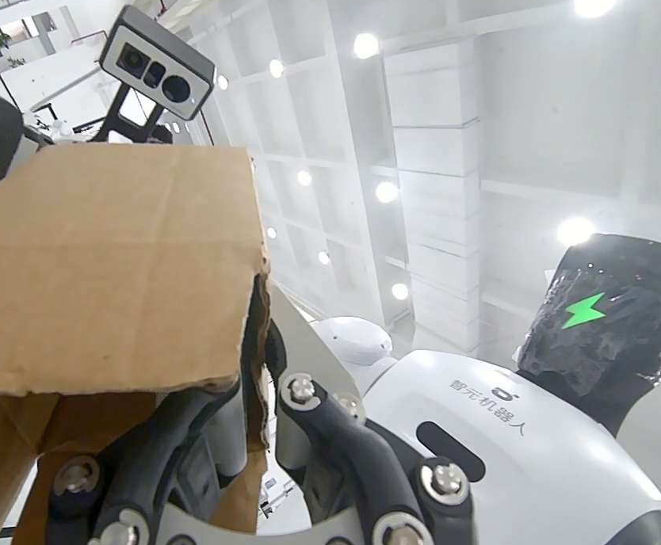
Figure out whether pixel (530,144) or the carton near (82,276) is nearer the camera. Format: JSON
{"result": "carton near (82,276)"}
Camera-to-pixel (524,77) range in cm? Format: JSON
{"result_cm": 369}
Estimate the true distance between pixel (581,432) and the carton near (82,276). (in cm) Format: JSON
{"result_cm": 45}
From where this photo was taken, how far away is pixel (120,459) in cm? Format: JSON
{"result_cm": 7}
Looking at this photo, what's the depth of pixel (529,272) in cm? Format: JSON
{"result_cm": 447}
